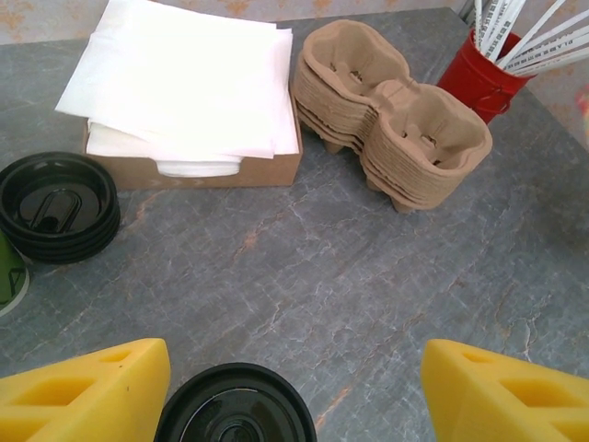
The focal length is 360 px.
[INFO] the spot at (148, 101) observed depth (centimeters): 35.5
[INFO] relative depth the spot at (48, 145) wrt the spot at (101, 319) (centimeters): 7.1
[INFO] real distance the spot at (245, 373) to the spot at (101, 319) (centimeters): 17.2
[INFO] the spot at (538, 210) observed depth (centimeters): 47.9
[INFO] the spot at (245, 373) camera range (centimeters): 20.4
